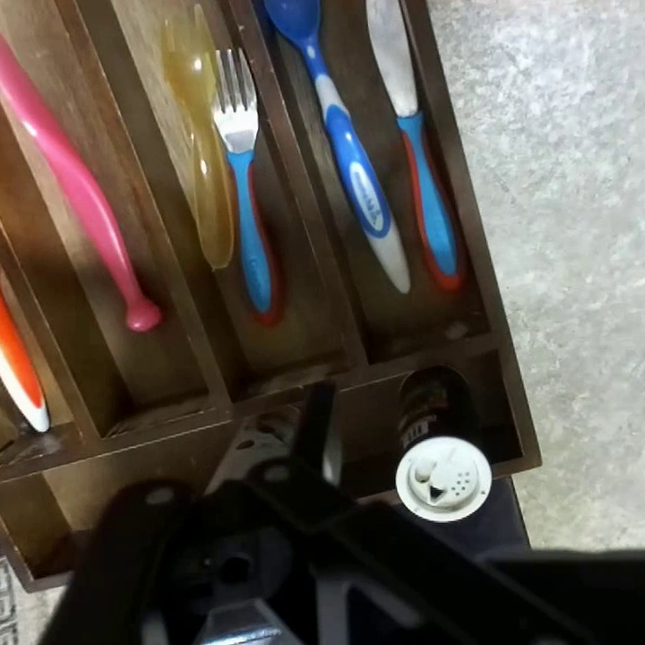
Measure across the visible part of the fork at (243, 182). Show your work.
Actual size ≈ 13.1 cm
Opposite edges: (227, 50), (262, 324)
Size in pixels = sqrt((262 - 227)^2 + (324 - 50)^2) = 276 px
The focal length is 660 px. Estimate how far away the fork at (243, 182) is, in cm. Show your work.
Distance from the camera = focal length * actual size / size in pixels = 660 * 13.1 / 276 = 31.3 cm
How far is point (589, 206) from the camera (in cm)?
99.0
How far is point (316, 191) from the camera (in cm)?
29.6
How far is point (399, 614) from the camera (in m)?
0.082
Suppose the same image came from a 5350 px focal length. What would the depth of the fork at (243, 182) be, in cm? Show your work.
Distance from the camera = focal length * actual size / size in pixels = 5350 * 13.1 / 276 = 253.9 cm
